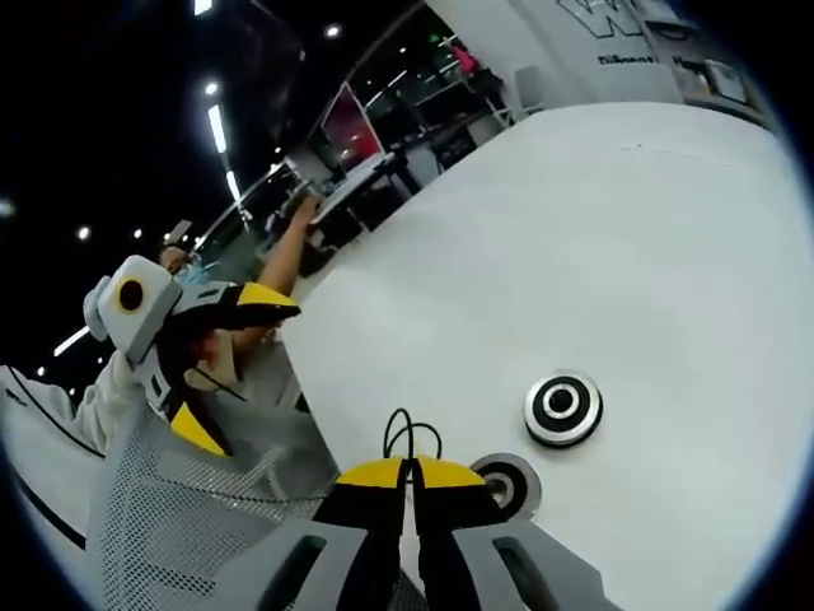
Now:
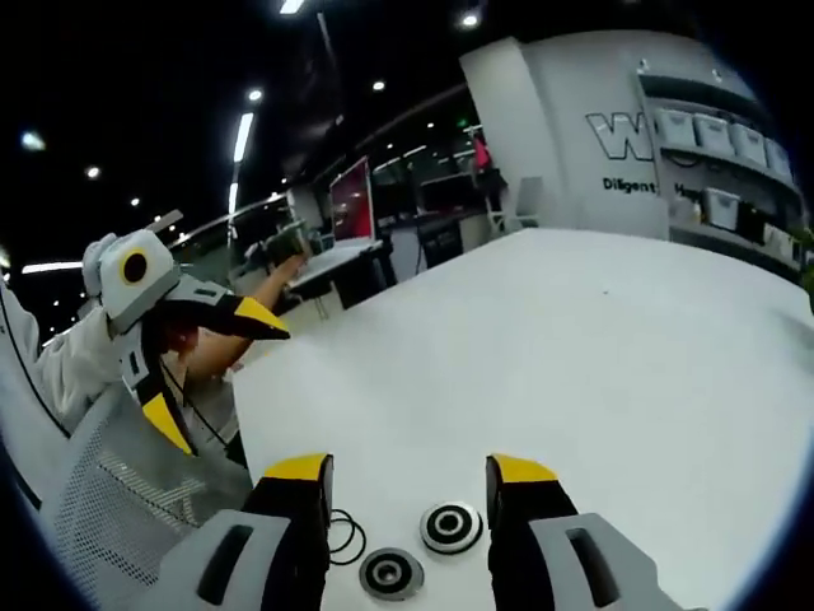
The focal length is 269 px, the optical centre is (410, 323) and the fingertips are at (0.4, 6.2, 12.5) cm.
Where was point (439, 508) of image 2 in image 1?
[545, 384]
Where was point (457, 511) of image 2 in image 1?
[569, 383]
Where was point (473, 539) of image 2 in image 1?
[595, 417]
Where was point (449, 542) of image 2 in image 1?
[565, 430]
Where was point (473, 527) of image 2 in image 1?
[593, 401]
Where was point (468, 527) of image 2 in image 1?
[586, 406]
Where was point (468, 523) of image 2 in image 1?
[585, 400]
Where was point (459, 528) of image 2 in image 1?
[575, 408]
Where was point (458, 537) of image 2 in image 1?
[575, 421]
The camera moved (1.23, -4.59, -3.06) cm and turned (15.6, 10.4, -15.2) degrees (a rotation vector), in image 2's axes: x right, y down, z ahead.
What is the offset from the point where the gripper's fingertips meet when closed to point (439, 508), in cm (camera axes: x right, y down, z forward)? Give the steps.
Match in image 1: (545, 384)
Lens distortion: too large to triangulate
Estimated depth: about 15.8 cm
Right of the camera: about 2.1 cm
Down from the camera: about 13.2 cm
From the fingertips = (right, down, depth) - fingertips = (2.1, 13.2, 15.8) - (0.4, 6.2, 12.5) = (1.7, 7.0, 3.3) cm
If I closed now, would that point be between the fingertips? no
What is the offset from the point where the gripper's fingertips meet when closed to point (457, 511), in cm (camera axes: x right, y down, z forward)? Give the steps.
Match in image 1: (569, 383)
Lens distortion: too large to triangulate
Estimated depth: about 15.1 cm
Right of the camera: about 3.2 cm
Down from the camera: about 12.9 cm
From the fingertips = (right, down, depth) - fingertips = (3.2, 12.9, 15.1) - (0.4, 6.2, 12.5) = (2.8, 6.7, 2.6) cm
If I closed now, would that point be between the fingertips? no
